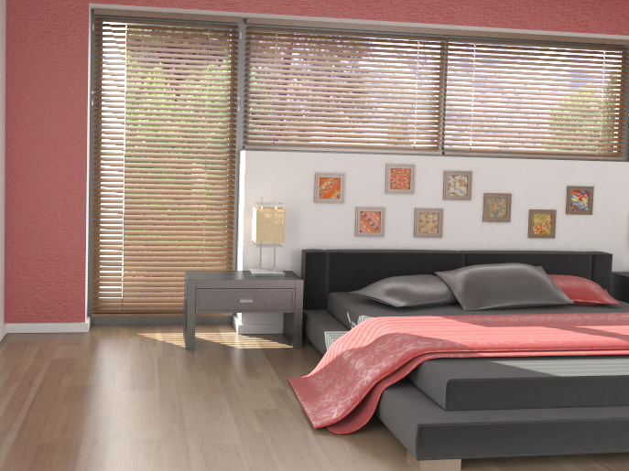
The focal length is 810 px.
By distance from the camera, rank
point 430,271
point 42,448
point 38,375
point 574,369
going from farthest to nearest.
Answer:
point 430,271
point 38,375
point 574,369
point 42,448

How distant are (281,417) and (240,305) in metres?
1.34

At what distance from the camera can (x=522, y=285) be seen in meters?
4.85

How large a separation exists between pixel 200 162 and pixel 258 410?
7.26ft

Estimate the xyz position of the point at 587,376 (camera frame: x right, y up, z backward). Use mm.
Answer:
(1097, -566, -3317)

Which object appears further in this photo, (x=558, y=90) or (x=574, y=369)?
(x=558, y=90)

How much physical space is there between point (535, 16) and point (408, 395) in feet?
11.0

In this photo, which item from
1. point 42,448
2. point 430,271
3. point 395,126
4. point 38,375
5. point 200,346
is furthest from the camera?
point 395,126

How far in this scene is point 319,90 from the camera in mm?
5566

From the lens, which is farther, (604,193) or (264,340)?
(604,193)

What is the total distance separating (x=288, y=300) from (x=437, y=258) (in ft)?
3.55

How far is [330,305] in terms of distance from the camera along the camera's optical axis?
5.16 metres

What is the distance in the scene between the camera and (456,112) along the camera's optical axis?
19.1 ft

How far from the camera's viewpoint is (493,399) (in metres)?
3.23

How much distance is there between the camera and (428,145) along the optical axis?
230 inches

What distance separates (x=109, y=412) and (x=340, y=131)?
2.73m

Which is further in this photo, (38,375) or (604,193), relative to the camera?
(604,193)

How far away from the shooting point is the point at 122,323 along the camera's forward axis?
5484 millimetres

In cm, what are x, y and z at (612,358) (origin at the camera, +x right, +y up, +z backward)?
(132, -54, -365)

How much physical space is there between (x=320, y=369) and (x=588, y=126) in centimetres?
314

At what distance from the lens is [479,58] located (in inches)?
230

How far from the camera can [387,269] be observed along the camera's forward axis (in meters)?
5.31

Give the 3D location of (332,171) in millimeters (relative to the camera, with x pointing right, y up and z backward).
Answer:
(120, 425, -5365)
